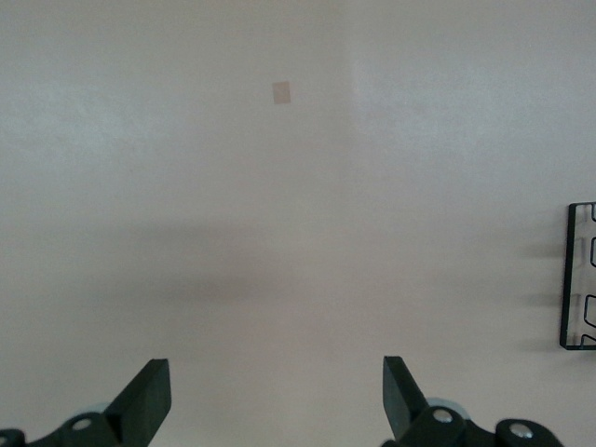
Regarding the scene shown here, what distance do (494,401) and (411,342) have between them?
17.3 cm

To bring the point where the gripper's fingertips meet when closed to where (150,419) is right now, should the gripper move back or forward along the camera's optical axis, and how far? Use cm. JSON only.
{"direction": "back", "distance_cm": 3.3}

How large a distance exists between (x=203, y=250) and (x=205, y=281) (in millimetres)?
50

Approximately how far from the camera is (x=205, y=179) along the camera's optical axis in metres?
0.542

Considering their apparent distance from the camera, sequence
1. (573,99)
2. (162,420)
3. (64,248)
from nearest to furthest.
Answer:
(162,420) → (573,99) → (64,248)

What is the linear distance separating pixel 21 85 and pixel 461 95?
640 millimetres

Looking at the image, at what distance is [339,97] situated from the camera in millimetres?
513

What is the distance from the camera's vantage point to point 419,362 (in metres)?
0.575

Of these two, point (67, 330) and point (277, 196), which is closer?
point (277, 196)

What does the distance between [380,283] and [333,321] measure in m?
0.095

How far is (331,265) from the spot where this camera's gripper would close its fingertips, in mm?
395

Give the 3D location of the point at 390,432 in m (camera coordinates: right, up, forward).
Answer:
(0.150, -0.343, 0.598)

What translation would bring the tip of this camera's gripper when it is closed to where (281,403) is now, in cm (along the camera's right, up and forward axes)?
(-2.2, -23.1, 43.4)

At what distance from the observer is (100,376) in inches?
23.86

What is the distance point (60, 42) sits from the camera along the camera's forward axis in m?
0.517

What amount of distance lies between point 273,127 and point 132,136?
0.212 meters

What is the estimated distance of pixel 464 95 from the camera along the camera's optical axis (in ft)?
1.656

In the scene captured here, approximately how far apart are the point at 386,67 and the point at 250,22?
20.0cm

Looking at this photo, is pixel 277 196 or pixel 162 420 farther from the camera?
pixel 277 196

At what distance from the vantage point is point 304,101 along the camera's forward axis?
0.516m

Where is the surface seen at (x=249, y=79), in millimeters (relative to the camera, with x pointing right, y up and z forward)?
(-74, 212, 515)

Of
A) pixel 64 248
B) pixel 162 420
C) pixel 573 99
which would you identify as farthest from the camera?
pixel 64 248

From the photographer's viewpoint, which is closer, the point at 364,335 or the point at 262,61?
the point at 262,61

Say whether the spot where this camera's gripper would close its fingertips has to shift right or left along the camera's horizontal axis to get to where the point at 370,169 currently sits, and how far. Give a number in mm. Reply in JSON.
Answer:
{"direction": "right", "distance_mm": 111}

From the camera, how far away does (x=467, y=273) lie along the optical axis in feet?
1.795

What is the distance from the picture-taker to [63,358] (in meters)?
0.603

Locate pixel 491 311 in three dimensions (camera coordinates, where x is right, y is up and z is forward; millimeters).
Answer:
(295, -130, 556)
